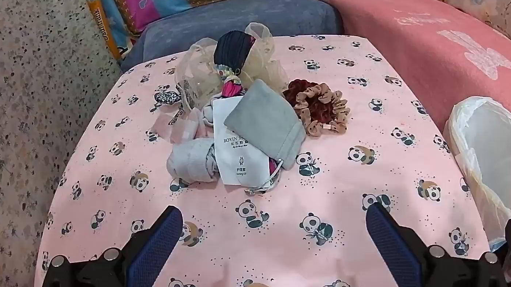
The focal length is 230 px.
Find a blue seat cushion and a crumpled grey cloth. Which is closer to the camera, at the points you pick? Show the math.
Blue seat cushion: at (242, 11), depth ≈ 74.5 cm
Crumpled grey cloth: at (191, 159), depth ≈ 23.9 cm
Compare the depths: 23.9 < 74.5
Closer to the camera: crumpled grey cloth
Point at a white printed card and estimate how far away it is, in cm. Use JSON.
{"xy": [235, 154], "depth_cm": 25.9}
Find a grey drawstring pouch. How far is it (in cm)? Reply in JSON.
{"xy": [262, 119], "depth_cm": 26.2}
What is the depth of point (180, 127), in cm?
29.5
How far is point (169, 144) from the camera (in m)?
0.31
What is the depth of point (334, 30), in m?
0.77
